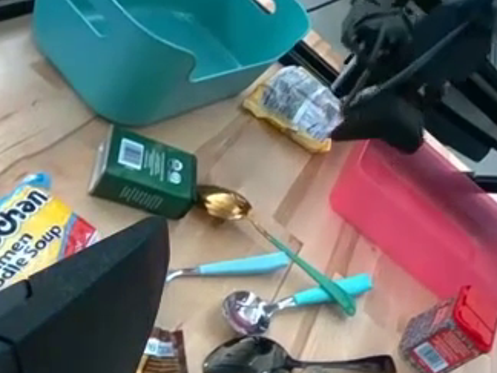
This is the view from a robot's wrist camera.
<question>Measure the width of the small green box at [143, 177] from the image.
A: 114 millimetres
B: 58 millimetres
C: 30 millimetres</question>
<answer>B: 58 millimetres</answer>
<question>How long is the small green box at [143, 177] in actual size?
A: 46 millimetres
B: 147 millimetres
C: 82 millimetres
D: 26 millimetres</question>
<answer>C: 82 millimetres</answer>
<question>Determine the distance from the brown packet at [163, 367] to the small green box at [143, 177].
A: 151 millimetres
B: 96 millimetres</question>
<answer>A: 151 millimetres</answer>
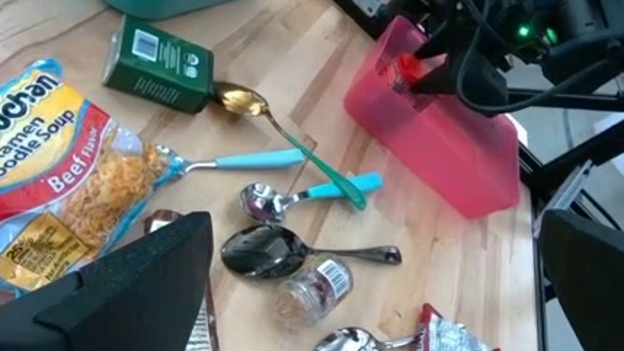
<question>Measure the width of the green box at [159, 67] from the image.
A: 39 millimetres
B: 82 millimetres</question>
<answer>B: 82 millimetres</answer>
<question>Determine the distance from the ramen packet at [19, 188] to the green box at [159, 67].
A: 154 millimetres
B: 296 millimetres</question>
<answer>A: 154 millimetres</answer>
